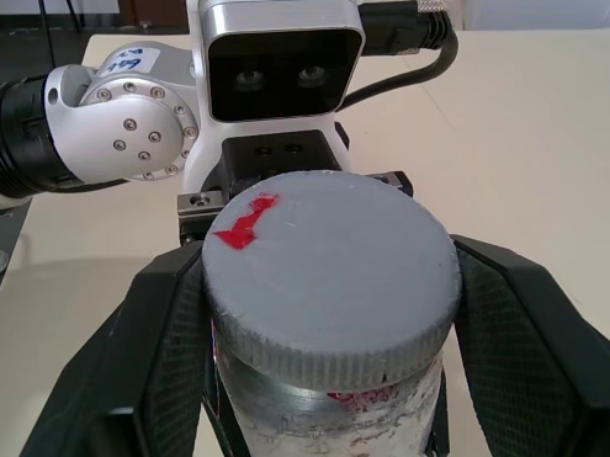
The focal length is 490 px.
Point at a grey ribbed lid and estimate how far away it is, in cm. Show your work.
Position in the image: (332, 272)
Edges: (206, 281), (460, 281)
Apparent span = 460 - 206 = 254 px
Physical span ≈ 4.4 cm
Distance = focal length · physical span / apparent span = 490 · 4.4 / 254 = 8.5 cm
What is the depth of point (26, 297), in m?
0.335
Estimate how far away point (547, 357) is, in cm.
6.3
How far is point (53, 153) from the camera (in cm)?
22.3
